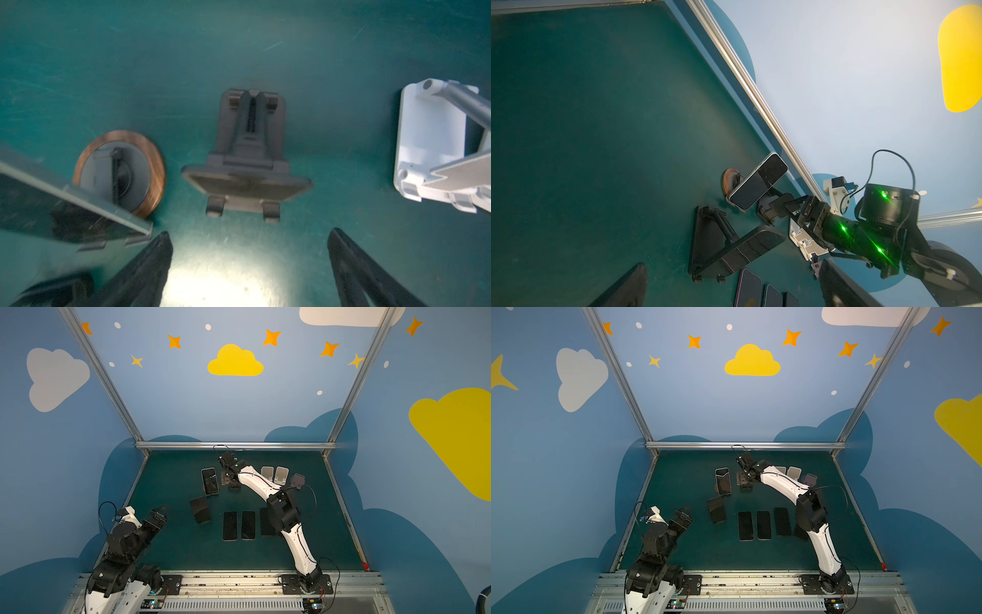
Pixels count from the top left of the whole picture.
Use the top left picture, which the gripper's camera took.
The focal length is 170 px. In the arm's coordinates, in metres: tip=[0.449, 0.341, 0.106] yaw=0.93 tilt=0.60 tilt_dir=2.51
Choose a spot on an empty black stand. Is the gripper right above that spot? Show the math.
Empty black stand: pixel (247, 170)
Where the gripper would land: (246, 211)
Offset right in the picture ~ 0.000 m
Offset up in the picture ~ 0.039 m
Picture right, in the arm's axes = (cos(yaw), sin(yaw)) = (cos(0.93), sin(0.93)) = (0.598, 0.802)
Picture up, in the arm's axes = (-sin(yaw), cos(yaw)) = (-0.802, 0.598)
Move = offset right * picture right + offset up * picture up = 0.000 * (0.598, 0.802) + 0.039 * (-0.802, 0.598) = (-0.031, 0.023) m
Goal = tip + move = (0.449, 0.341) + (-0.031, 0.023) = (0.418, 0.364) m
Length of the move = sqrt((-0.031)**2 + 0.023**2) = 0.039 m
Lined up (within 0.02 m)? 0.039 >= 0.02, so no
